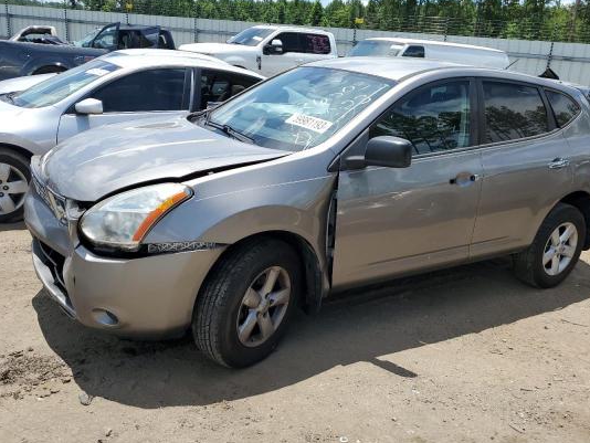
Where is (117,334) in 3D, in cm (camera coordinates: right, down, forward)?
(-91, 58, 316)

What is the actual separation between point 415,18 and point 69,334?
31339 millimetres

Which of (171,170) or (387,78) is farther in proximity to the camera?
(387,78)

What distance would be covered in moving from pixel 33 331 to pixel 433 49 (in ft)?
42.9

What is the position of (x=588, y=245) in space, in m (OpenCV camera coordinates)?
(2.60, 0.21, 5.32)

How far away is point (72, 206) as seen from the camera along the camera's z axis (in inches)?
129

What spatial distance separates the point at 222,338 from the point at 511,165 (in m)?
2.48

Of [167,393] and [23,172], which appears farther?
[23,172]

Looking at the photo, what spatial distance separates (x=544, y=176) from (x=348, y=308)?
5.94 ft

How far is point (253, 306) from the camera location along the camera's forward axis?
3.40 m

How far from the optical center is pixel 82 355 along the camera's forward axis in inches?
138

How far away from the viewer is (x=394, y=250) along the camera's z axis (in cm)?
390

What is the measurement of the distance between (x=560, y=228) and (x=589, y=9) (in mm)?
48604

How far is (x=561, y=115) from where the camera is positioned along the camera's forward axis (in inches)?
193

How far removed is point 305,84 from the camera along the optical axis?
431cm

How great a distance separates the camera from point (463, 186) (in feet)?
13.5

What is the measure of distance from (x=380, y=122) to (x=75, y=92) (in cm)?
339

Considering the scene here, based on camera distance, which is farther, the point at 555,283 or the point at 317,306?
the point at 555,283

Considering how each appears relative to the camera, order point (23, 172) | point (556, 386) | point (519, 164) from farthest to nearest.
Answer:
1. point (23, 172)
2. point (519, 164)
3. point (556, 386)

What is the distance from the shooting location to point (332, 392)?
3.36 metres

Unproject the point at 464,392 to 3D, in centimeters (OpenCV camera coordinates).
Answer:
(98, 99, 348)

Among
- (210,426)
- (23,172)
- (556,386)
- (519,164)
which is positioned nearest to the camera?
(210,426)

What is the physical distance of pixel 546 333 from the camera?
172 inches
